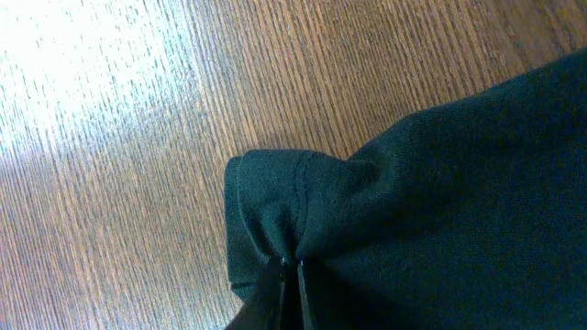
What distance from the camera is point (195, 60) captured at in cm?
11.2

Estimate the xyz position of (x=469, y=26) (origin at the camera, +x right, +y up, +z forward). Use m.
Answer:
(0.059, 0.046, 0.098)

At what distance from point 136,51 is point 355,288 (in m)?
0.122

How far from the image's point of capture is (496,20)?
0.317ft

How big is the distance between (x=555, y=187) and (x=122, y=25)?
16.6cm

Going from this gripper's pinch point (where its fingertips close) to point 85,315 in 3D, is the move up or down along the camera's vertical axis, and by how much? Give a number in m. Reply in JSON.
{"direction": "down", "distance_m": 0.024}

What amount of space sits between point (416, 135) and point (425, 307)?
5.9cm

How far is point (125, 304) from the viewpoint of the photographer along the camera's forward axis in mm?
112

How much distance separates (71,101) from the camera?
0.392ft

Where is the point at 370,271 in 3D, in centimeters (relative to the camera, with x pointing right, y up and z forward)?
(2.8, -3.8, 10.4)

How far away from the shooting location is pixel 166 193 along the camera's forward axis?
0.111m

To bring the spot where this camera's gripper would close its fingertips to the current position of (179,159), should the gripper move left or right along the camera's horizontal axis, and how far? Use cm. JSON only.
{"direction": "left", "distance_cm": 4.2}

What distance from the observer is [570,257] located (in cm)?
9.3

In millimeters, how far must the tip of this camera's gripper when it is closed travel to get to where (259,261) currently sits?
17

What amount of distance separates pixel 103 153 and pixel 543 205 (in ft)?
0.518

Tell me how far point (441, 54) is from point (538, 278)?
0.079 metres

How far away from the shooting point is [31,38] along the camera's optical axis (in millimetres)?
124

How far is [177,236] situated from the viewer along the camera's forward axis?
11.0cm

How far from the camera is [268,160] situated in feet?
0.340

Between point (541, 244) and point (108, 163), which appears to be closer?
point (541, 244)

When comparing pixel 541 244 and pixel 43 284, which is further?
pixel 43 284

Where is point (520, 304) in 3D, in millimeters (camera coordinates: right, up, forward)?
(75, -46, 96)

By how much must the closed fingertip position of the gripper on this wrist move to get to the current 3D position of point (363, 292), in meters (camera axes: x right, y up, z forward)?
(0.026, -0.010, 0.009)

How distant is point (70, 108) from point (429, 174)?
0.139 metres
